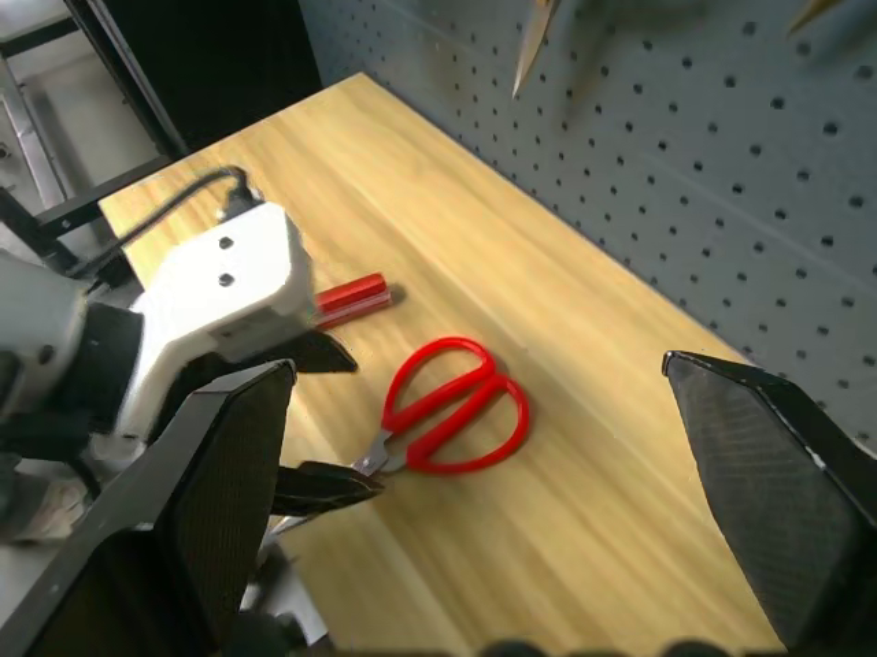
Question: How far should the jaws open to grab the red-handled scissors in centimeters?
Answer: 8.8

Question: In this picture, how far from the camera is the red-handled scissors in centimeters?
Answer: 34.2

